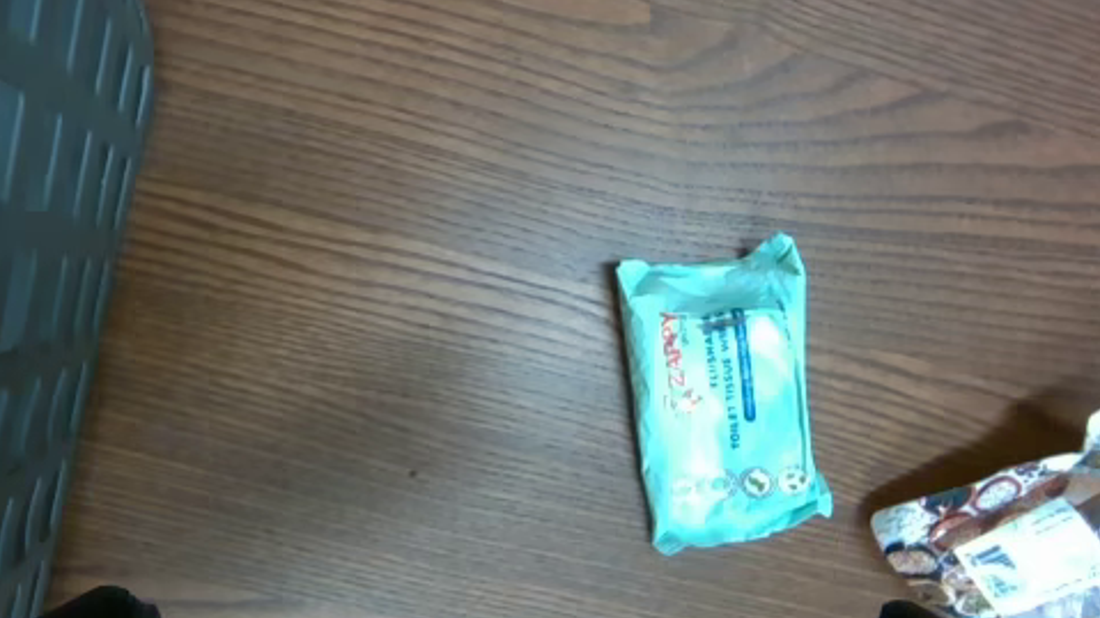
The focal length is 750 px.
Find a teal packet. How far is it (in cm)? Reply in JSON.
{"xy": [715, 313], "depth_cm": 31.0}
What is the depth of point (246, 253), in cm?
30.9
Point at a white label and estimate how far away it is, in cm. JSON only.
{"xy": [1036, 561], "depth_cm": 31.1}
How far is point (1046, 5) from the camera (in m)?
0.338
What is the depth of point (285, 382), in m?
0.315
